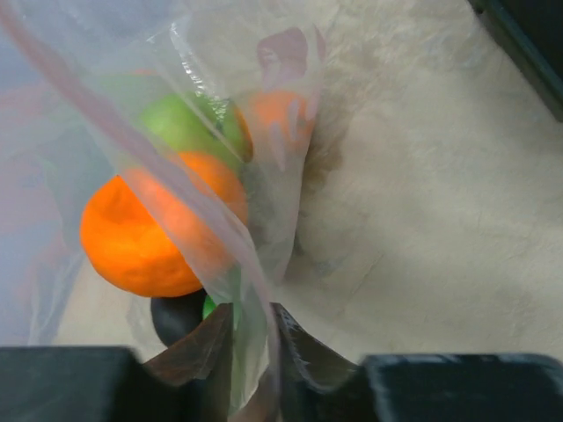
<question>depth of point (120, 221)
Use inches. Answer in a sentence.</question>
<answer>Point (120, 221) lies at roughly 7 inches from the camera.</answer>
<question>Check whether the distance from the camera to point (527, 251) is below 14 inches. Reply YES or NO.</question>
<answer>YES</answer>
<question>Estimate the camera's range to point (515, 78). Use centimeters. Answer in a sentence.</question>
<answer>Point (515, 78) is at a depth of 25 centimeters.</answer>
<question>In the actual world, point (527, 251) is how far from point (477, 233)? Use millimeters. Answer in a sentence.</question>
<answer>Between point (527, 251) and point (477, 233), the distance is 27 millimeters.</answer>
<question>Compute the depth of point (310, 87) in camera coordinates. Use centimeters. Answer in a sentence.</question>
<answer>Point (310, 87) lies at roughly 32 centimeters from the camera.</answer>
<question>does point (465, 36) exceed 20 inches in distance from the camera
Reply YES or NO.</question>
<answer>NO</answer>
